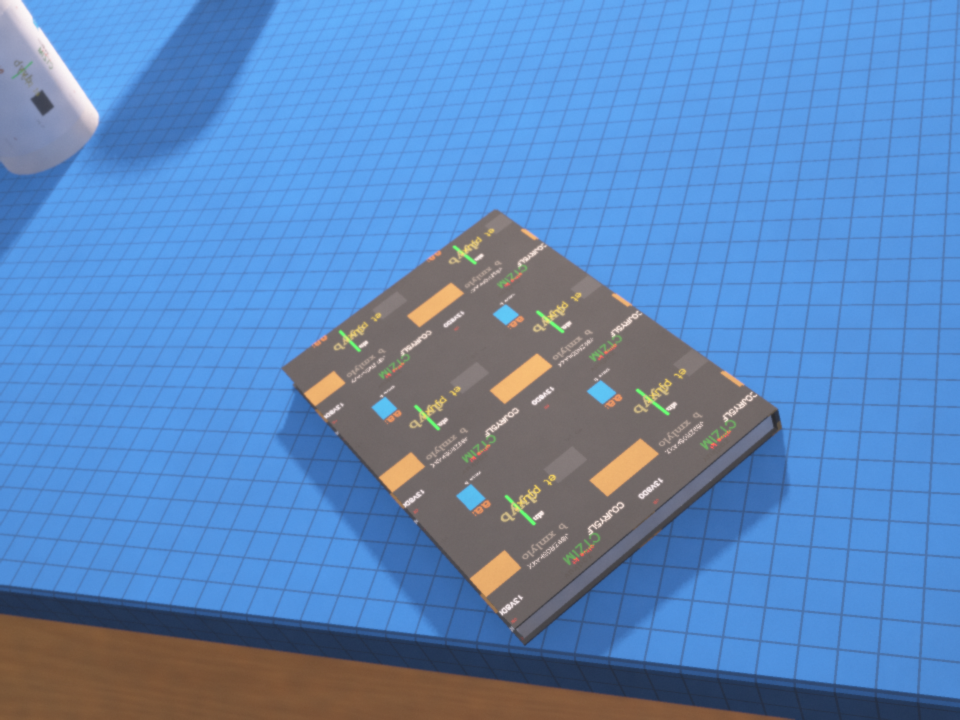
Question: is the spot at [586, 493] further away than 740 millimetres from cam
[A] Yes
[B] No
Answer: B

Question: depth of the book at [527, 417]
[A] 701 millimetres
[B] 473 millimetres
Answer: B

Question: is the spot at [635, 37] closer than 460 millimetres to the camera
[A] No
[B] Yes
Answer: A

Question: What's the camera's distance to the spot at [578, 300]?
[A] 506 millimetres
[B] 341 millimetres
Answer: A

